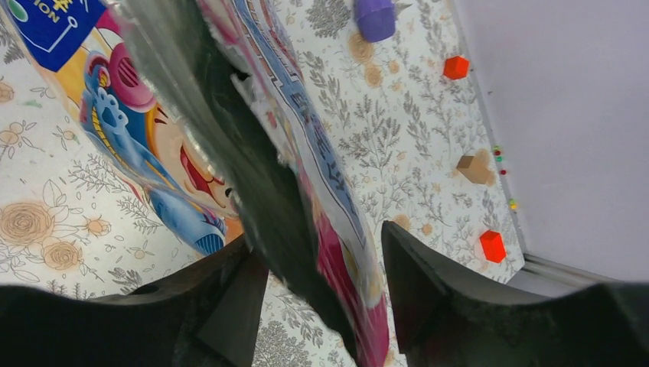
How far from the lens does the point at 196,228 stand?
22.0cm

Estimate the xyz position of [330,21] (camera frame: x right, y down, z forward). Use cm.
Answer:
(0.3, -20.9, 41.6)

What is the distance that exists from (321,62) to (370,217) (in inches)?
8.66

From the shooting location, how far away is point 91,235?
32.2 cm

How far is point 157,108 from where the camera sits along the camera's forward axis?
170mm

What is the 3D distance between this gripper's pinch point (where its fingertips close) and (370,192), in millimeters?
326

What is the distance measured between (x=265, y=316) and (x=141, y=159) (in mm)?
288

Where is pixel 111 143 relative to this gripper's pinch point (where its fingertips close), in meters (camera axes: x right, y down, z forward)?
(-0.132, -0.045, 0.052)

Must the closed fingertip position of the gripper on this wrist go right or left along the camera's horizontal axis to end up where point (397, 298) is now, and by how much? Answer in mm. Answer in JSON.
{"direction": "right", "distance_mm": 26}

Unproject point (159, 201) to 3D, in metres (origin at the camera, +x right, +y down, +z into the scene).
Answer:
(-0.120, 0.010, 0.234)

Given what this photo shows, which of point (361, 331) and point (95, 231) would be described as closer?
point (361, 331)

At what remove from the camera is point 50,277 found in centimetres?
31.0

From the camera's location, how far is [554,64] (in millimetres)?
454

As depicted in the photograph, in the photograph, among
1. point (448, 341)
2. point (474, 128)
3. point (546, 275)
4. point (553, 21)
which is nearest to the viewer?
point (448, 341)

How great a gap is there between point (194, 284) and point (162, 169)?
0.127 meters

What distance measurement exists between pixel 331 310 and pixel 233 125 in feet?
0.218

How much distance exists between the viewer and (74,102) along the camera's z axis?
0.651 feet

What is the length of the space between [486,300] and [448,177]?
50.5 centimetres

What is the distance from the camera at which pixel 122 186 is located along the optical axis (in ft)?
1.083

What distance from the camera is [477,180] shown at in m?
0.547

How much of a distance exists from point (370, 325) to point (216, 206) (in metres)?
0.104

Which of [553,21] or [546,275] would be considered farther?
[546,275]

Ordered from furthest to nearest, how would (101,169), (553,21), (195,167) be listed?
(553,21), (101,169), (195,167)

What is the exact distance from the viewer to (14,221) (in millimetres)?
294

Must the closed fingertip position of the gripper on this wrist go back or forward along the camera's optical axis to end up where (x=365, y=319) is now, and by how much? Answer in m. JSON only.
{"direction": "back", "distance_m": 0.023}

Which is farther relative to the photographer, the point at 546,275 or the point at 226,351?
the point at 546,275

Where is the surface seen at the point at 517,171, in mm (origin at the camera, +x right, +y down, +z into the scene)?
(347, -29, 600)
